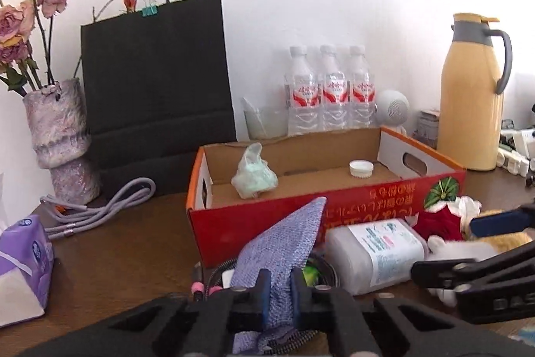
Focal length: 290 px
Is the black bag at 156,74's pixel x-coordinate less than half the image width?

yes

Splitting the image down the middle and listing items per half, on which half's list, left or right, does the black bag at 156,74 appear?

left

